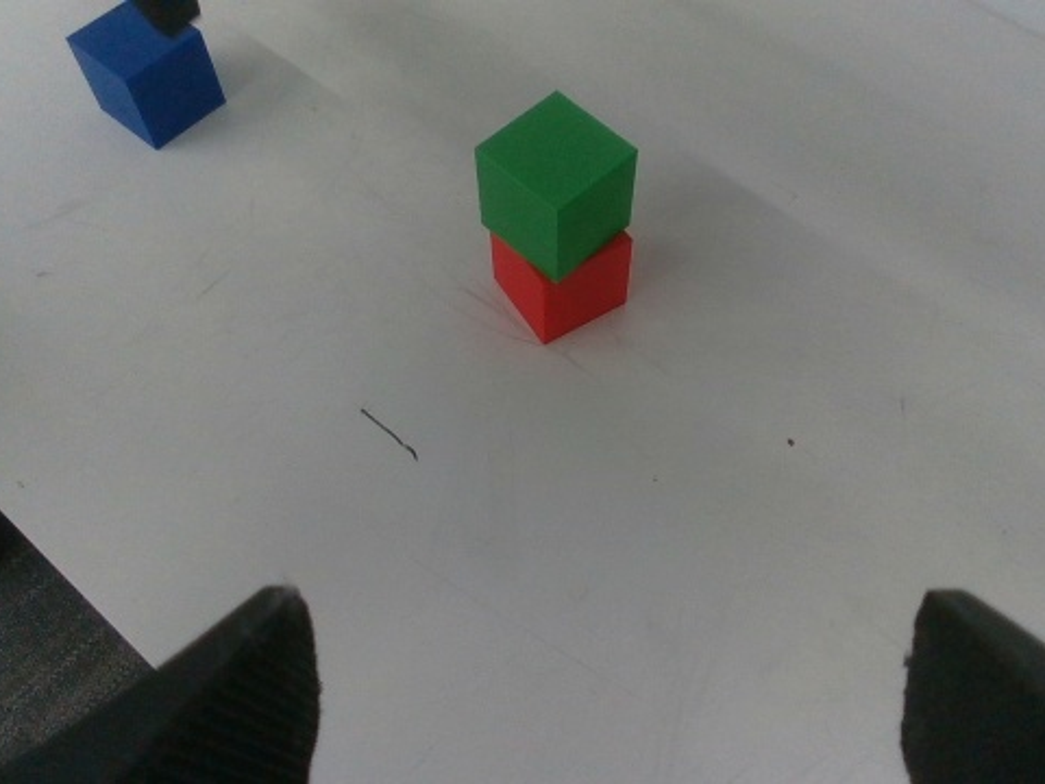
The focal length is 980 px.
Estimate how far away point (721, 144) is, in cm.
55.4
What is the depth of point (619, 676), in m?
0.399
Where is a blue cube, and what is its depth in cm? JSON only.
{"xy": [149, 72], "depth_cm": 50.5}
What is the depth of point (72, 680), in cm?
115.7
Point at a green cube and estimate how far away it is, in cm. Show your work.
Pixel: (554, 164)
Endpoints: (495, 135), (615, 232)
Size in the image = sqrt((615 - 495)^2 + (232 - 135)^2) = 154 px
Actual size: about 6.8 cm
Depth = focal length * actual size / size in the image = 980 * 6.8 / 154 = 43.3 cm
